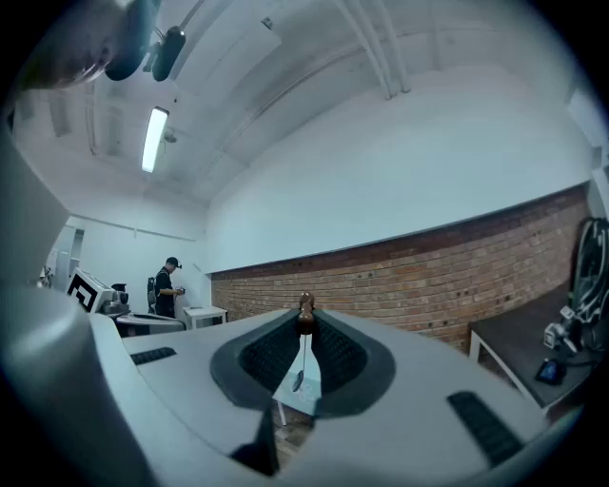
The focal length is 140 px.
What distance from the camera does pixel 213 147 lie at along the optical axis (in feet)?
5.730

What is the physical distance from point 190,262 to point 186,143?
2283 mm

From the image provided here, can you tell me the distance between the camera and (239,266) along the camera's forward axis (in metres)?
1.789

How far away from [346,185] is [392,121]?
2.433 feet

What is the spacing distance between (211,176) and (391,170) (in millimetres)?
2867

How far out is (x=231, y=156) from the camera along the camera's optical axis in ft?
6.378

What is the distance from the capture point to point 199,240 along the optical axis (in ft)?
9.097

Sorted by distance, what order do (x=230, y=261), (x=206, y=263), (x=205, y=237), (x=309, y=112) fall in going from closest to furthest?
(x=309, y=112)
(x=230, y=261)
(x=206, y=263)
(x=205, y=237)

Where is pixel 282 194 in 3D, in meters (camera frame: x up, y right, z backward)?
(0.508, -0.253, -1.503)

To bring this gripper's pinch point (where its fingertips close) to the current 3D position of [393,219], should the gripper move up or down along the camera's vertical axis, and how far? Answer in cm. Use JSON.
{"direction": "up", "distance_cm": 19.7}

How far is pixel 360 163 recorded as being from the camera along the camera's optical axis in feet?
3.392

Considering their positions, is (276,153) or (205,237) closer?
(276,153)

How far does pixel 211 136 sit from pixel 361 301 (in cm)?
269.8

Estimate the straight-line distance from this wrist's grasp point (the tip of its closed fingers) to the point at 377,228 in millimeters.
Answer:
942

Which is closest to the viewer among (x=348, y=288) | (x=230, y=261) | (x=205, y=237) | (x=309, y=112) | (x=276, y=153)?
(x=348, y=288)

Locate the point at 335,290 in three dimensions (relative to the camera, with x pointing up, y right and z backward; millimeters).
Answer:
(-410, 249, -1139)

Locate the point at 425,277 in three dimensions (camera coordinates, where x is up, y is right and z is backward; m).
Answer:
(-0.240, 0.801, -0.775)

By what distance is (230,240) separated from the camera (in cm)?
203.4

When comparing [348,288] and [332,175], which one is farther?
[332,175]

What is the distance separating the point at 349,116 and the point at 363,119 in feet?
0.601

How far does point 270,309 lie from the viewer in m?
1.531

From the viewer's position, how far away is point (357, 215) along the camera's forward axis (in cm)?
99.6

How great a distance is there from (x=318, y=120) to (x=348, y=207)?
48.82 inches

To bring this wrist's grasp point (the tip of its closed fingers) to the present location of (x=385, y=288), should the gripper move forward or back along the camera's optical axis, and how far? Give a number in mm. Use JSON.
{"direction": "forward", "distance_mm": 813}

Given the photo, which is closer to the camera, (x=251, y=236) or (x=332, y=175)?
(x=332, y=175)

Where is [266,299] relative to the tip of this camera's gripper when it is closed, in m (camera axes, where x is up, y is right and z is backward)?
(-0.629, -0.446, -1.482)

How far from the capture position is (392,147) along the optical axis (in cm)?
88.9
